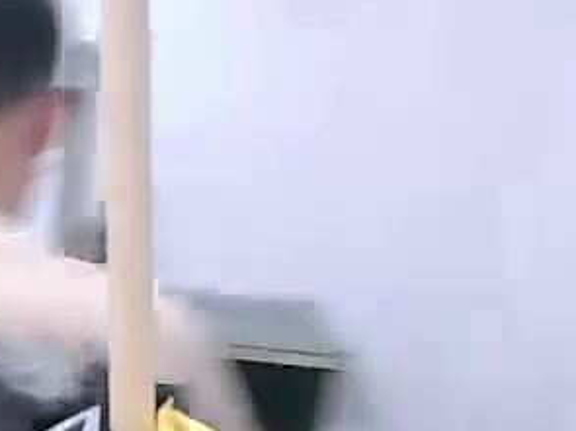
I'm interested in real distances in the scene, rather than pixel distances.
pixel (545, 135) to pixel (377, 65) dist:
0.41 m
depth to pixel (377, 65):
1.84 m
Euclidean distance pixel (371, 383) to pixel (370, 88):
0.59 m
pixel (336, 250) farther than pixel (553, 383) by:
0.39 m
